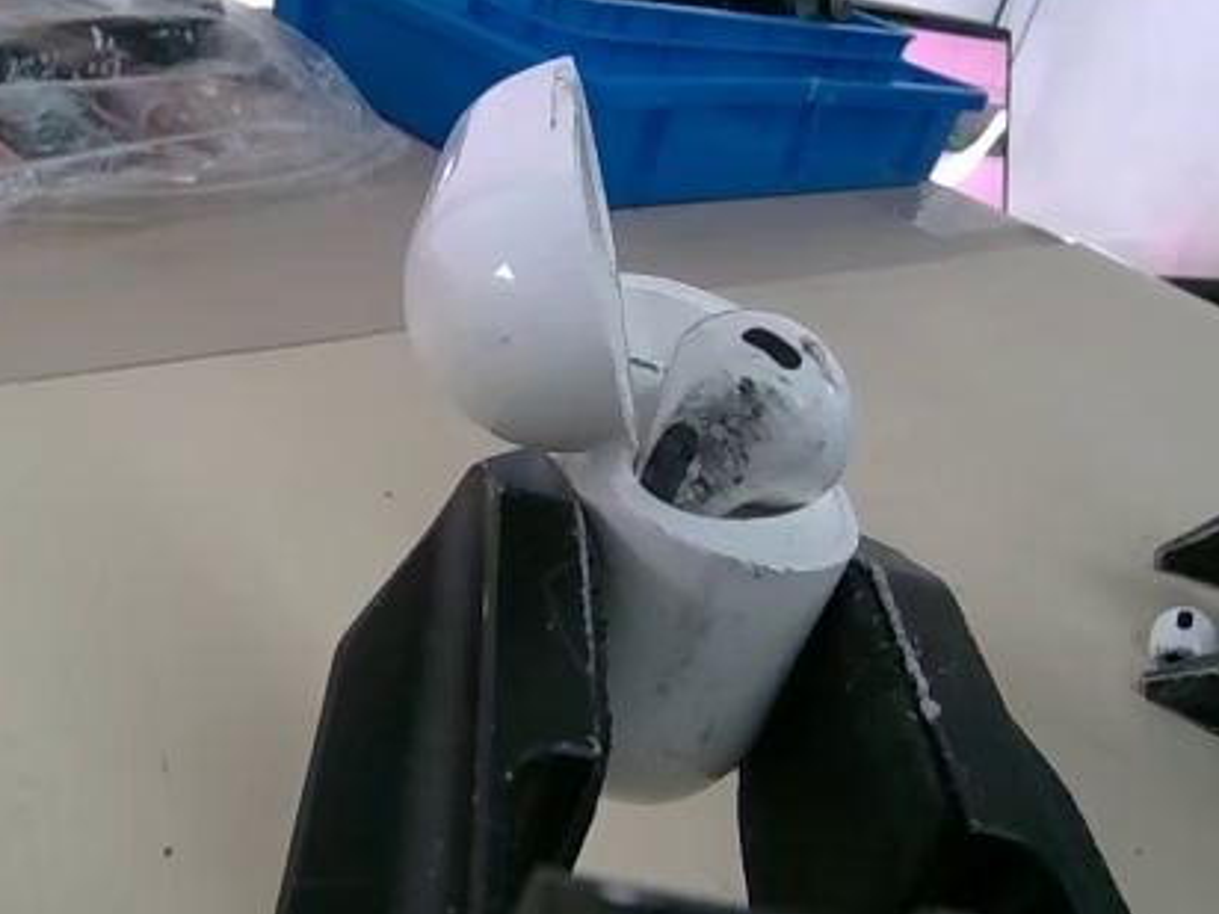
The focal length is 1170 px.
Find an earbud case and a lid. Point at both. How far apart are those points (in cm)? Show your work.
Earbud case: pixel (655, 530), depth ~ 7.1 cm
Lid: pixel (504, 249), depth ~ 6.5 cm
Gap in the image plane ~ 1.8 cm
Depth gap = 7.1 - 6.5 = 0.6 cm
Distance = sqrt(gap in the image plane**2 + depth gap**2) = sqrt(1.8**2 + 0.6**2) = 1.9 cm
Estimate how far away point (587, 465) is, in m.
0.07
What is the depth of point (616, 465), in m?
0.07
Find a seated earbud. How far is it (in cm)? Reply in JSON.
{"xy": [755, 406], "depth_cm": 7.5}
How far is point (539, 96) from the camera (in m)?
0.07
